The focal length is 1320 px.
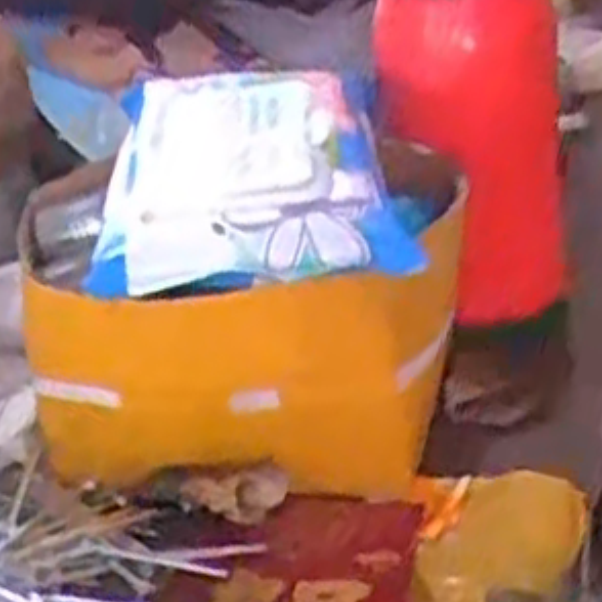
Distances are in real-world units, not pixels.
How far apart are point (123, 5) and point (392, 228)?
0.987 feet

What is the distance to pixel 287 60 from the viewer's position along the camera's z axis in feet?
2.455

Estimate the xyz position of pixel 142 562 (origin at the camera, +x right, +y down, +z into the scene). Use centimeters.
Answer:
(-5.8, 9.6, 47.8)

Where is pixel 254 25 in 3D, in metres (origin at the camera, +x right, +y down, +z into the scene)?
(-0.026, -0.151, 0.734)

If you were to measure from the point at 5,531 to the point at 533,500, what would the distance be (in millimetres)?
197

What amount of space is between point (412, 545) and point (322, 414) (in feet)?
0.213

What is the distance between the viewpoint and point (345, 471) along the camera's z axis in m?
0.513

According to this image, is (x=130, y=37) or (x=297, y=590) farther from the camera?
(x=130, y=37)

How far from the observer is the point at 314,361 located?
508 mm

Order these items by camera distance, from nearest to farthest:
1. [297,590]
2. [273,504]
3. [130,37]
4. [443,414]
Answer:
[297,590] → [273,504] → [443,414] → [130,37]

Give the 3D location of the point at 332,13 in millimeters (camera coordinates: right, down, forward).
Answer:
(16, -153, 717)

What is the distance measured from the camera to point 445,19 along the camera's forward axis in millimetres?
565

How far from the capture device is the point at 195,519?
49.4 centimetres

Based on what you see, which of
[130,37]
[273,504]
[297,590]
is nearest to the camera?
[297,590]

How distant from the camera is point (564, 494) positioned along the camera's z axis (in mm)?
500

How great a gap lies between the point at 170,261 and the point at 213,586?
118 millimetres

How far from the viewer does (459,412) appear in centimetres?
56.4

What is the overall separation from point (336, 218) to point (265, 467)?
0.367 ft

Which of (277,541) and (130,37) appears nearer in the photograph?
(277,541)

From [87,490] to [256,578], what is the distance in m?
0.096

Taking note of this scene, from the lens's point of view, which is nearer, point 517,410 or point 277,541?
point 277,541

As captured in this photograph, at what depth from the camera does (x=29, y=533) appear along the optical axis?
48.1 centimetres

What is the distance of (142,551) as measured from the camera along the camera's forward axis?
482 millimetres
